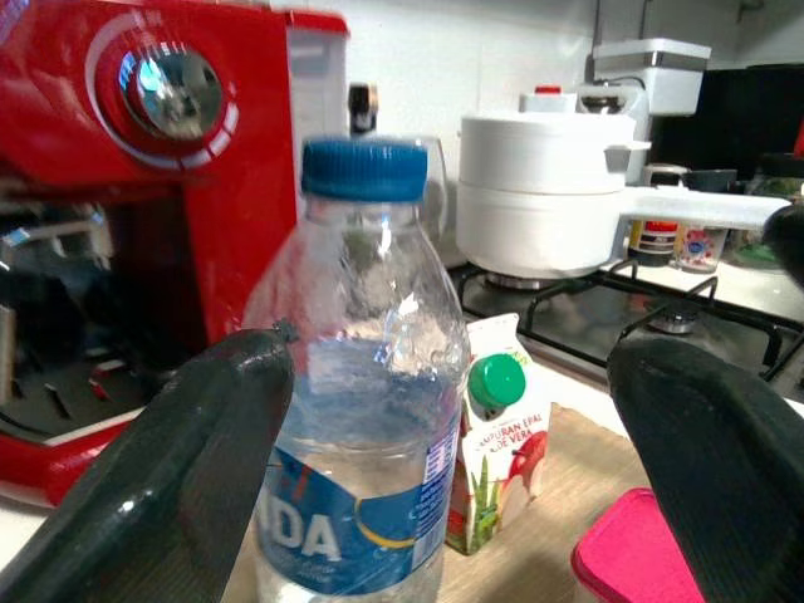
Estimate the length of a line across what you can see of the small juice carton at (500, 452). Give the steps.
Physical span ≈ 12.1 cm
Endpoints: (492, 538), (514, 314)
Apparent span = √((514 − 492)² + (538 − 314)²) = 225 px
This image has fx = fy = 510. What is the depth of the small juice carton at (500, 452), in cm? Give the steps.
Distance from the camera = focal length × physical span / apparent span = 510 × 12.1 / 225 = 27.4 cm
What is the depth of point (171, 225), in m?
0.311
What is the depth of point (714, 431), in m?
0.070
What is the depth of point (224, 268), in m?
0.313
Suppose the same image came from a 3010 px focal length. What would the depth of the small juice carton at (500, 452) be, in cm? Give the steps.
Distance from the camera = focal length × physical span / apparent span = 3010 × 12.1 / 225 = 161.9 cm
